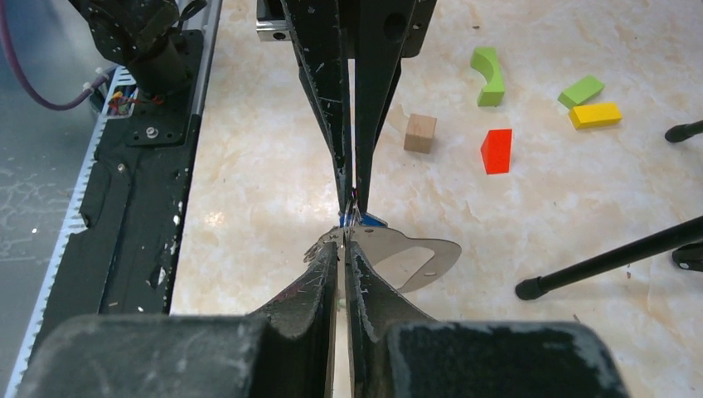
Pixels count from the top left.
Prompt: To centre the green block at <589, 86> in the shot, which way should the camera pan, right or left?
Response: right

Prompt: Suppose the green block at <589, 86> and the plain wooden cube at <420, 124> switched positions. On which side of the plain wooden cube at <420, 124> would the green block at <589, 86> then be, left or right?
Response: left

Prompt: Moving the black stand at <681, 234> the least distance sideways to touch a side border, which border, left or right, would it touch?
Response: right

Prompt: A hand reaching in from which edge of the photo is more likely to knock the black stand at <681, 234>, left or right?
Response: right

